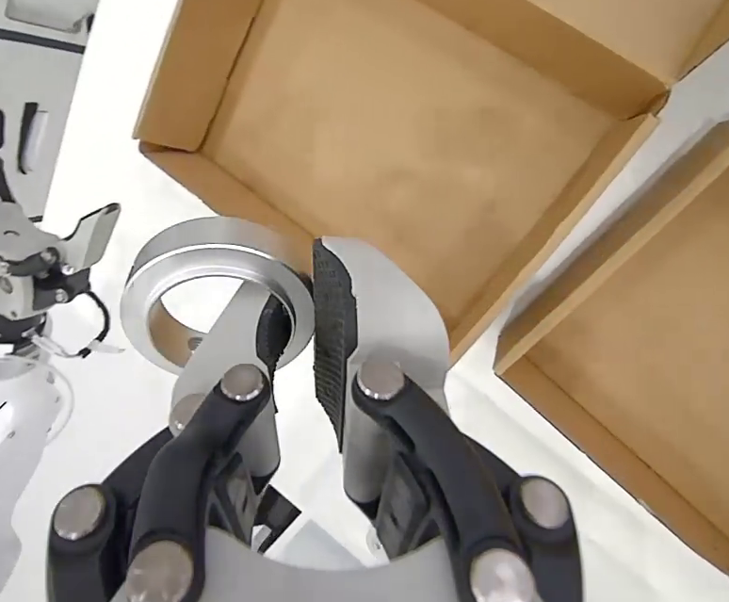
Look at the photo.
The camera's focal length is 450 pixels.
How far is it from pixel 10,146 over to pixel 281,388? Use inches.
25.7
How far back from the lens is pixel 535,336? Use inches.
11.7
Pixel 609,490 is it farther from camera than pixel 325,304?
Yes
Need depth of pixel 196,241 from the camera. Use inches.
4.2
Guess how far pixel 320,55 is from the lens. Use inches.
14.0
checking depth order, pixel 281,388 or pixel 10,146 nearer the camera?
pixel 281,388
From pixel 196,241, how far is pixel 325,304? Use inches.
1.4
